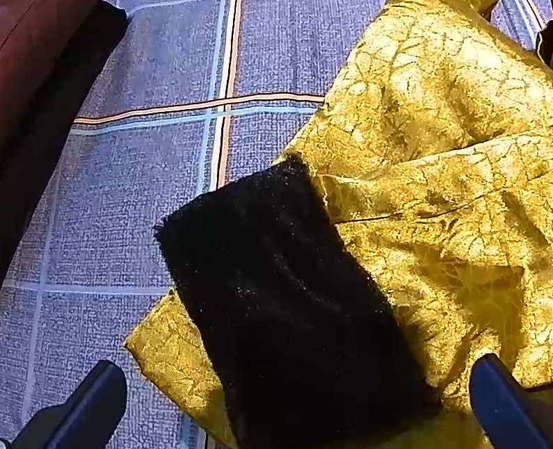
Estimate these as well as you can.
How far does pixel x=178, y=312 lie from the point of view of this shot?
0.269 m
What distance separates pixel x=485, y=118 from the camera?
0.232 m
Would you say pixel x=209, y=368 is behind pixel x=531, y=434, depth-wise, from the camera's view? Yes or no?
yes
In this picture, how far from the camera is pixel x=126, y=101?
0.385 m
